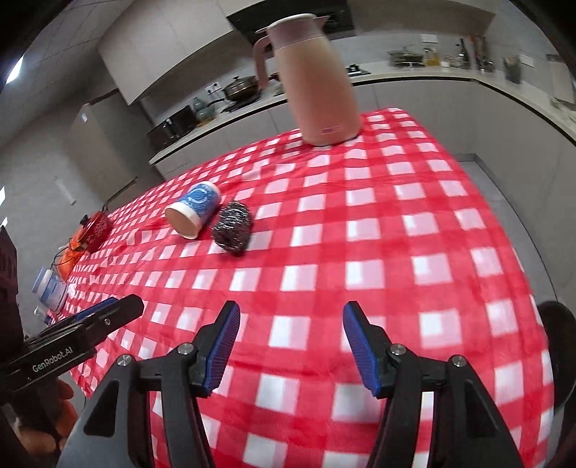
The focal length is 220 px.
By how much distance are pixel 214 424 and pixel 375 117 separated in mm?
591

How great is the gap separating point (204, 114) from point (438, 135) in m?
2.12

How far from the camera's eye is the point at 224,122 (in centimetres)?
151.8

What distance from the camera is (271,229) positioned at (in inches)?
11.13

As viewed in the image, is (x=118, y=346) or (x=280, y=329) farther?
(x=118, y=346)

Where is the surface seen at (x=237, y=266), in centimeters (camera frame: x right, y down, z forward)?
(-6.3, 2.2, 26.0)

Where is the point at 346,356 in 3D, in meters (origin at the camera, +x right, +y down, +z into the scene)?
(0.044, 0.084, 0.153)

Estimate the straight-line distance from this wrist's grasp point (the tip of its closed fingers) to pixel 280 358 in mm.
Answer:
71

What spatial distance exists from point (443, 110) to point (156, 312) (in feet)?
6.47

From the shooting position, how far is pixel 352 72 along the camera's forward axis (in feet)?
4.03

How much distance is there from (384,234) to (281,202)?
15.7 centimetres

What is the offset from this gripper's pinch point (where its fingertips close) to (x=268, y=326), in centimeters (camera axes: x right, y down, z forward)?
(-2.1, 3.6, 6.6)

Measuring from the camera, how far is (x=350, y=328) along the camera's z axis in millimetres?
110

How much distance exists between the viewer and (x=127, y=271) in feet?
1.23

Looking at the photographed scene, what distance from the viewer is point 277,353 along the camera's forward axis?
0.572 feet

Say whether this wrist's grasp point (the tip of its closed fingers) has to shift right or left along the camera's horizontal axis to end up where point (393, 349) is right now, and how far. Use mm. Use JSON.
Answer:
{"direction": "right", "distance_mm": 44}

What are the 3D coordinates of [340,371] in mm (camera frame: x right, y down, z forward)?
(38, 94, 147)

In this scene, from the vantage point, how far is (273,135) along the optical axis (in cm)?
157.0

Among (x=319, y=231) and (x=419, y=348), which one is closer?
(x=419, y=348)

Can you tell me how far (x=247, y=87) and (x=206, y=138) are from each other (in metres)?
0.56

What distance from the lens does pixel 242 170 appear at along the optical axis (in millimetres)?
448

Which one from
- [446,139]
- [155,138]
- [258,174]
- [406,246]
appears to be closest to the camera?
[406,246]

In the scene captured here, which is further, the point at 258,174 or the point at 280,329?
the point at 258,174

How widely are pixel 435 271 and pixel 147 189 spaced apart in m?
2.45

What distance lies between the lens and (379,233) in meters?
0.22

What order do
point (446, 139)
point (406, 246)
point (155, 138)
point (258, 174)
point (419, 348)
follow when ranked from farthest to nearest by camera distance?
point (155, 138)
point (446, 139)
point (258, 174)
point (406, 246)
point (419, 348)

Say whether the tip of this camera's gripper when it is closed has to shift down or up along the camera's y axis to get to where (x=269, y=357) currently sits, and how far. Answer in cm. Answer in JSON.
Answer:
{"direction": "down", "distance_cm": 5.8}
